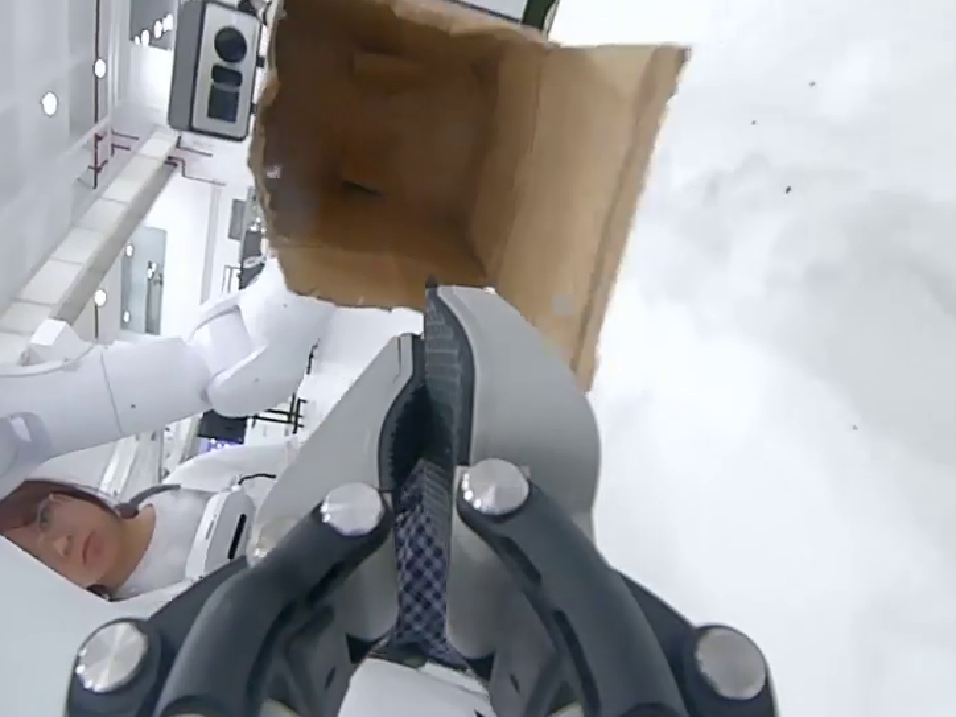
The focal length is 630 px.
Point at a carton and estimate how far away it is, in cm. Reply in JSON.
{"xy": [382, 151], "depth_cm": 22.8}
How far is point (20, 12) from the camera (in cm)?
499.3
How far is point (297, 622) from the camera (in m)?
0.075
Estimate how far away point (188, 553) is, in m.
0.957
